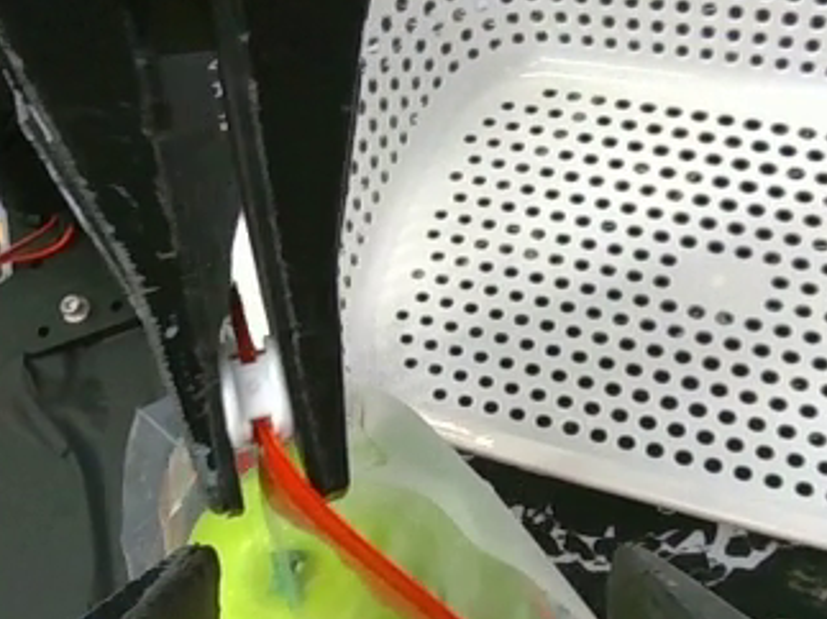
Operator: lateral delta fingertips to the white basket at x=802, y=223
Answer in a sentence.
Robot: The lateral move that lines the hand up with the white basket is 166mm to the right.
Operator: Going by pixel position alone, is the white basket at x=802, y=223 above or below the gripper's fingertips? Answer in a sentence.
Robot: The white basket at x=802, y=223 appears above the gripper's fingertips in the frame.
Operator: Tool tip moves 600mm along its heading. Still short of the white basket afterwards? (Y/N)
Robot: N
